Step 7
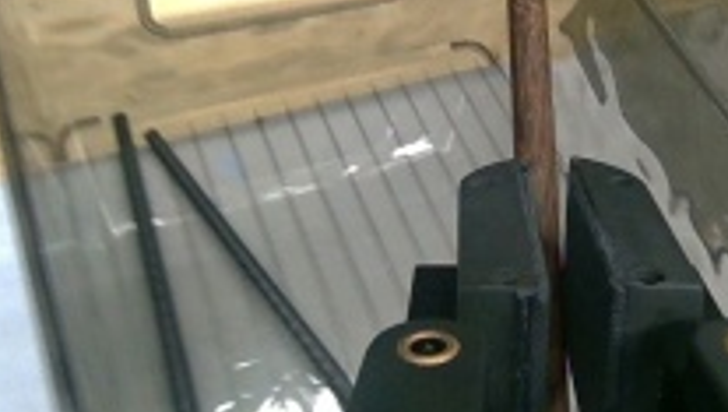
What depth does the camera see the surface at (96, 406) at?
Maybe 0.197 m.
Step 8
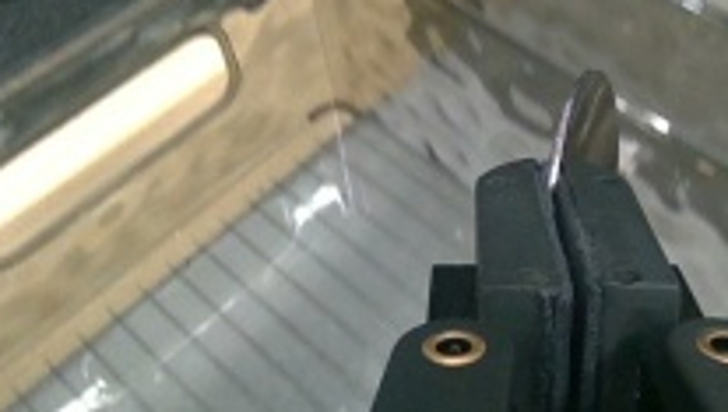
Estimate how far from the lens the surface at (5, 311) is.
Approximately 0.217 m.
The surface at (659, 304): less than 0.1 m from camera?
yes
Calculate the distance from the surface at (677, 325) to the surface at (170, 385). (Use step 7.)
I get 0.158 m.
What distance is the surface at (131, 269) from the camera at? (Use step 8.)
Depth: 0.237 m.
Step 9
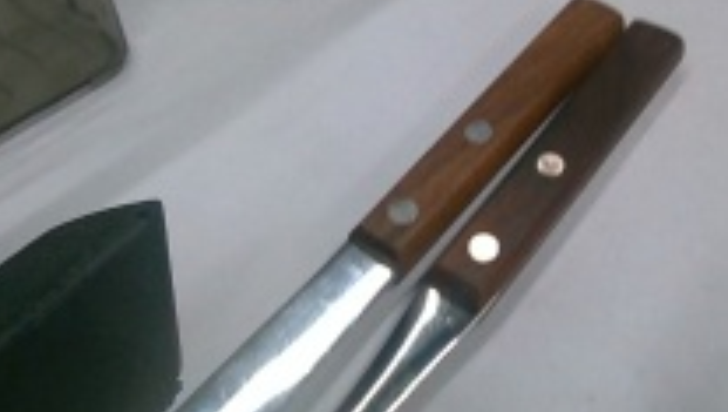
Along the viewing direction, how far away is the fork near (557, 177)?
I'd say 0.157 m.
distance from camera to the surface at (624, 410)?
It's roughly 0.133 m from the lens.
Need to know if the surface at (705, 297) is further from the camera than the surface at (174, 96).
no
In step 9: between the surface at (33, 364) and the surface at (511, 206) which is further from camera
Probably the surface at (511, 206).
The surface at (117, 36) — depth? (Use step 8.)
0.195 m.
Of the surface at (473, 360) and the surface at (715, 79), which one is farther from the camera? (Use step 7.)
I think the surface at (715, 79).
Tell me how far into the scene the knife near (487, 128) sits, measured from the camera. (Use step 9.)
0.165 m from the camera.
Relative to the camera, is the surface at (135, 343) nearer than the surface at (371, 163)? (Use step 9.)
yes
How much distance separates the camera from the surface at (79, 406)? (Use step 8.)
I'd say 0.222 m.
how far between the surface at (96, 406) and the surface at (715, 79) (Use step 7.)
Approximately 0.193 m.
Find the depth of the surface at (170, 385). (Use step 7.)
Maybe 0.205 m.
